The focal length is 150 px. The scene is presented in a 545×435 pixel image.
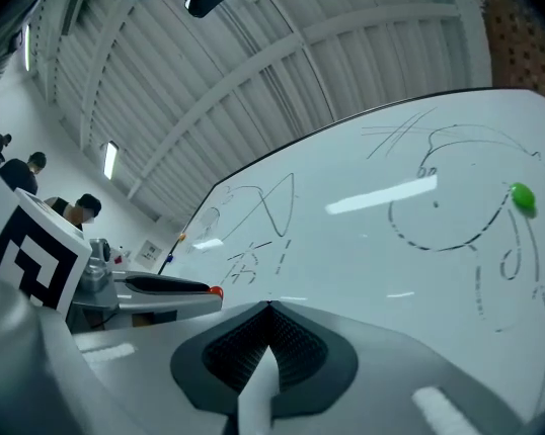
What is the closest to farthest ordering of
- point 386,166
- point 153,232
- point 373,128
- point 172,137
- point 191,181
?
point 386,166, point 373,128, point 172,137, point 191,181, point 153,232

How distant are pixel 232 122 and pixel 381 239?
1.82 meters

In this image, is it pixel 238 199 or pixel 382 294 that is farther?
pixel 238 199

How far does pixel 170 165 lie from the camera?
2.10 m

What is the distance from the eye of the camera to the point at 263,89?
1.20 m

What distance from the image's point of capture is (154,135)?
1734mm

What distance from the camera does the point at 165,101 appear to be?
53.87 inches

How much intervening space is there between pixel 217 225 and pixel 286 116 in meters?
1.46

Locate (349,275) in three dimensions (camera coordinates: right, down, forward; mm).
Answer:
(66, 48, 116)

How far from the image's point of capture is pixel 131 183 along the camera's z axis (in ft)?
8.66

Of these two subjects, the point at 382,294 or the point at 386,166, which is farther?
the point at 386,166

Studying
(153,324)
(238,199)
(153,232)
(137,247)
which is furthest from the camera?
(153,232)

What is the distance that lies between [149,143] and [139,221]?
195.9 cm

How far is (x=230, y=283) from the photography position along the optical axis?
0.622 feet

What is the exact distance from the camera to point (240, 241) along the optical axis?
9.50 inches

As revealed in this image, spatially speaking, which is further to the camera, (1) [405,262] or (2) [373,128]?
(2) [373,128]

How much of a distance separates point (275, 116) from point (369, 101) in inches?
34.90

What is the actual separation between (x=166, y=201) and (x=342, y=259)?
3631 millimetres

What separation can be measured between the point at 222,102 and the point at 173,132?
0.81 metres

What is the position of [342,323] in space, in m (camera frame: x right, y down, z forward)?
(0.039, 0.058, 0.069)

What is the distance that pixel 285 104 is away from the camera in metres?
1.27

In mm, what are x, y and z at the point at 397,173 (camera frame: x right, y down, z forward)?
(150, -55, 152)

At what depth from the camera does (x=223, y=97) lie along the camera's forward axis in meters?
1.31
